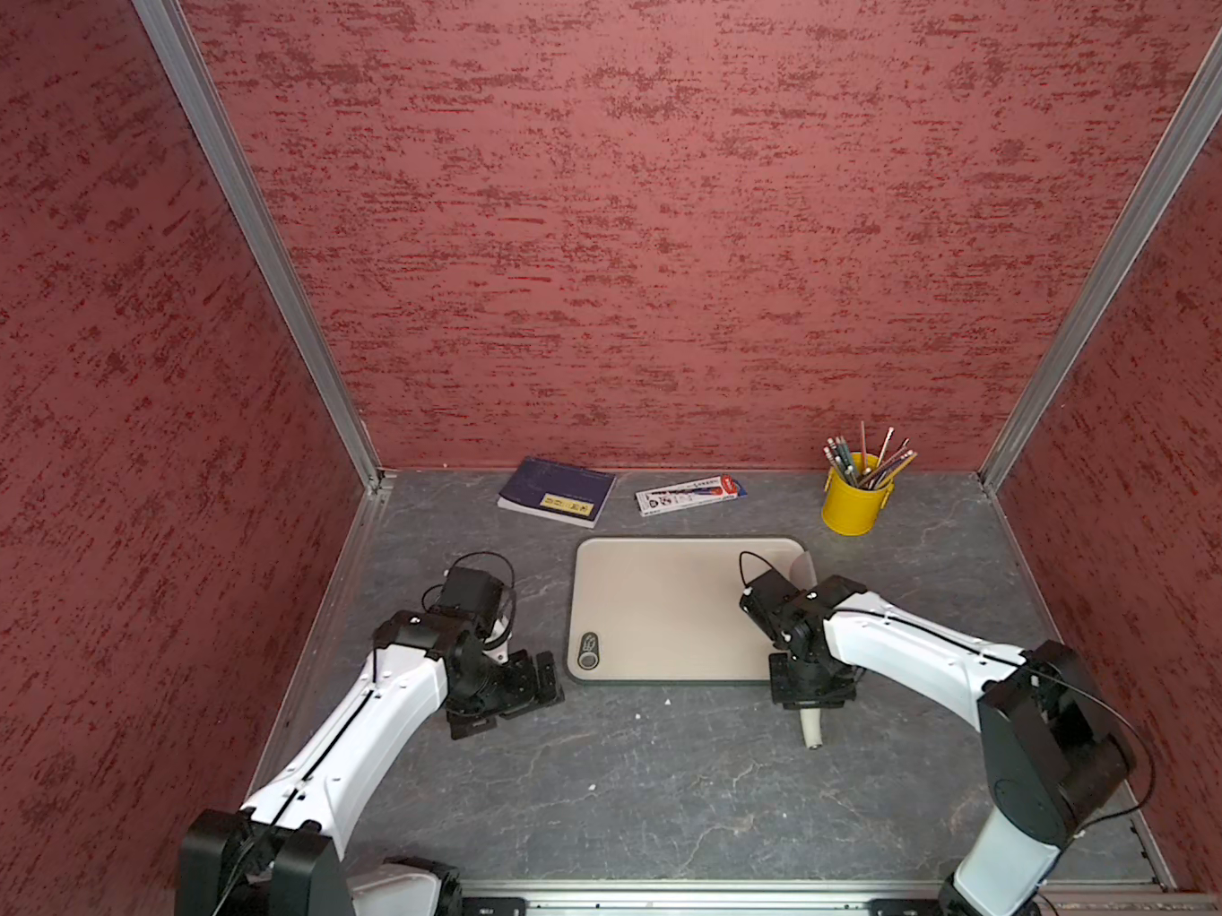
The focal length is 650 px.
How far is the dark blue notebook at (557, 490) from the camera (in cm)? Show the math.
Endpoints: (511, 479), (603, 502)
Actual size ≈ 17.8 cm
Apparent size = √((603 - 511)² + (502 - 479)²) = 95 px
Depth = focal length × actual size / apparent size = 650 × 17.8 / 95 = 121.8 cm
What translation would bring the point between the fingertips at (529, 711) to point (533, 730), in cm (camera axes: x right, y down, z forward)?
-1.1, 5.1, 8.8
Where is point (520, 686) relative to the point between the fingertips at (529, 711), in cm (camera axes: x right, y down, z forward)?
0.7, -5.3, -8.8
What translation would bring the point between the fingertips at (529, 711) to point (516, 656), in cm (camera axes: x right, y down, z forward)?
-0.1, -8.3, -7.1
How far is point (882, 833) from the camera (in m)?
0.830
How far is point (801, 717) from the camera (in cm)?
87.3
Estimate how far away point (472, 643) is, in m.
0.622
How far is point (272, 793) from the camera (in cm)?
43.9
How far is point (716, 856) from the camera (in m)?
0.816
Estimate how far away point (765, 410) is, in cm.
115.6
